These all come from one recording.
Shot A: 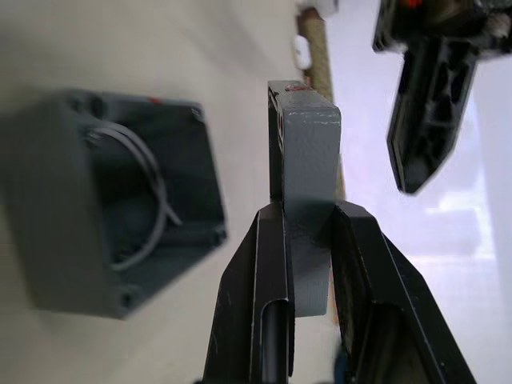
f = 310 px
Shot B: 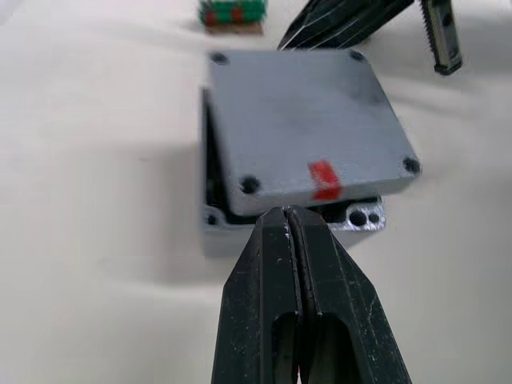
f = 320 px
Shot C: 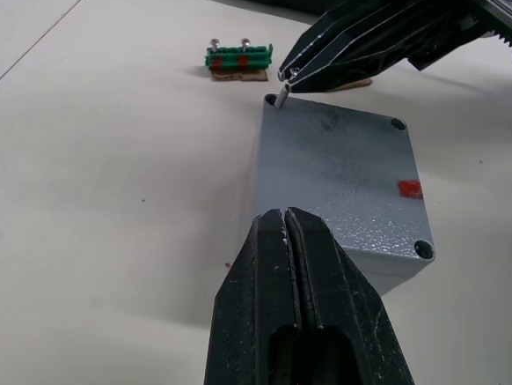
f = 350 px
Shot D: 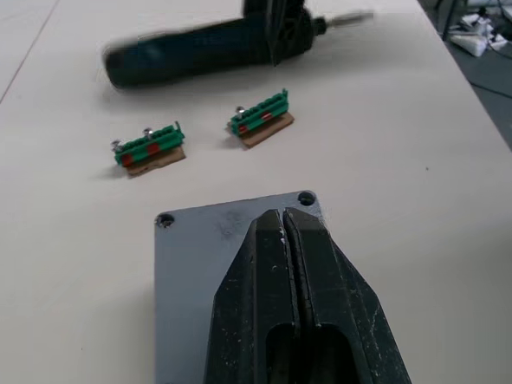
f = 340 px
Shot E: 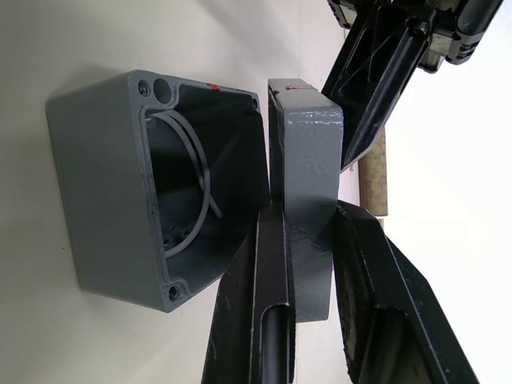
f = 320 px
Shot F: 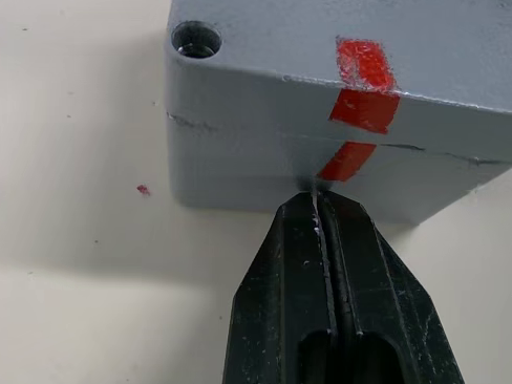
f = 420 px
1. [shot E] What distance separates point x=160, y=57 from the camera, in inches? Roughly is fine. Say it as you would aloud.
Five inches
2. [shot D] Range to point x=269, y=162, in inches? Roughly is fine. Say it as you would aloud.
Nine inches
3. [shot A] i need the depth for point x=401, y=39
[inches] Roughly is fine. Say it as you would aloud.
Six inches
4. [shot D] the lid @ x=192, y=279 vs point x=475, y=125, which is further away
Point x=475, y=125
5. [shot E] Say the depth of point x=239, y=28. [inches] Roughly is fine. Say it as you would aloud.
Eight inches
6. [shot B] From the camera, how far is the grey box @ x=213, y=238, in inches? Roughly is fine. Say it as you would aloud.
Five inches
